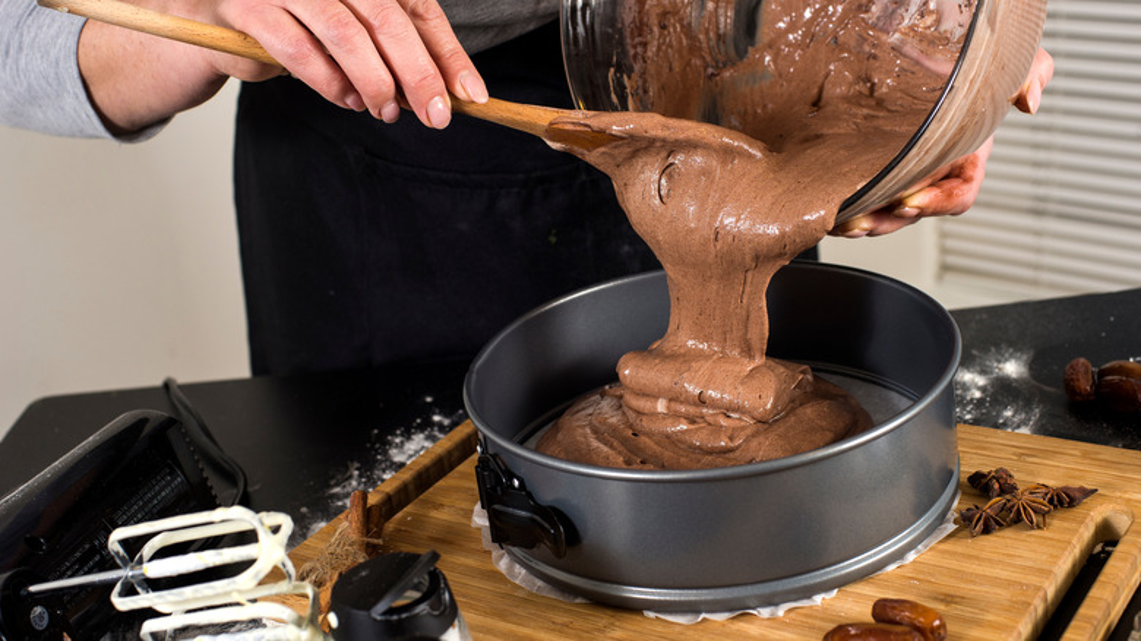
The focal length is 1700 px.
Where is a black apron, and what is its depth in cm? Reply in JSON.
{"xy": [413, 223], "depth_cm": 108.2}
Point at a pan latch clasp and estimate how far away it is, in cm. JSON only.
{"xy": [517, 510], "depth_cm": 78.5}
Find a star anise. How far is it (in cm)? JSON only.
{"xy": [1062, 495], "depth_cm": 81.2}
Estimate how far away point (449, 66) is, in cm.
82.1
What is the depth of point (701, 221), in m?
0.833
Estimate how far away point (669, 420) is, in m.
0.859
